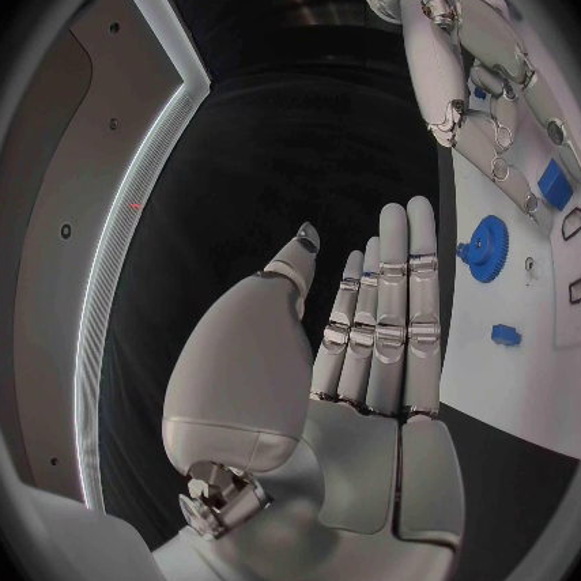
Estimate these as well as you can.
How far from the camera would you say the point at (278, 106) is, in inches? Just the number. 30.6
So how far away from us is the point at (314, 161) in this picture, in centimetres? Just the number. 64.8
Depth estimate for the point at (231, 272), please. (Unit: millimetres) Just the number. 657
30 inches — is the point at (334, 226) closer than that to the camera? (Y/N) Y
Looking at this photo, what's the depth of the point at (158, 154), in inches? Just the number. 37.4
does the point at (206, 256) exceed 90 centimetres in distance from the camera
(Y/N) N
